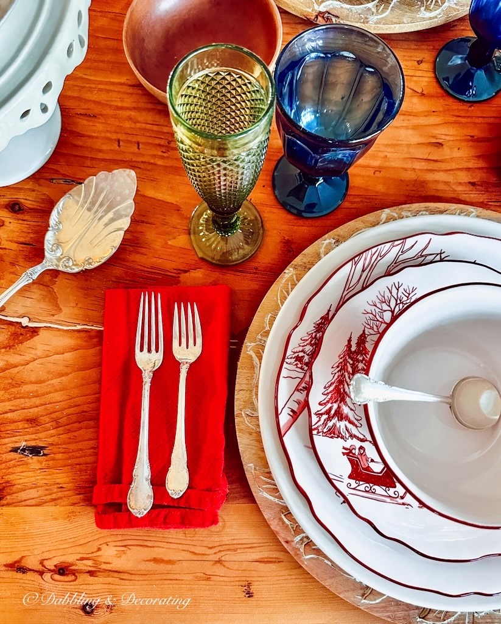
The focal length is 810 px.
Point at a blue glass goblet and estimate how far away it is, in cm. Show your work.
Position in the image: (331, 111)
Edges: (299, 214), (355, 27)
Size in pixels = √((355 − 299)² + (214 − 27)²) = 195 px
Actual size ≈ 15.8 cm
Distance = focal length × actual size / size in pixels = 810 × 15.8 / 195 = 65.6 cm
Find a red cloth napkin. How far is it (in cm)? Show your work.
Position in the image: (164, 411)
Edges: (156, 527), (171, 287)
Size in pixels = √((171 − 156)² + (527 − 287)²) = 240 px
Actual size ≈ 19.0 cm
Distance = focal length × actual size / size in pixels = 810 × 19.0 / 240 = 64.1 cm
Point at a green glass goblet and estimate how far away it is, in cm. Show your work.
Position in the image: (223, 145)
Edges: (219, 44), (227, 262)
Size in pixels = √((227 − 219)² + (262 − 44)²) = 218 px
Actual size ≈ 16.4 cm
Distance = focal length × actual size / size in pixels = 810 × 16.4 / 218 = 60.9 cm
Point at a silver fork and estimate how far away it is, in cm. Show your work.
Position in the image: (148, 367)
Edges: (138, 517), (151, 294)
Size in pixels = √((151 − 138)² + (517 − 294)²) = 223 px
Actual size ≈ 17.5 cm
Distance = focal length × actual size / size in pixels = 810 × 17.5 / 223 = 63.6 cm
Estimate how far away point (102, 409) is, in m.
0.647
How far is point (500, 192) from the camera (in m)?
0.717
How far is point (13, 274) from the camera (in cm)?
68.6
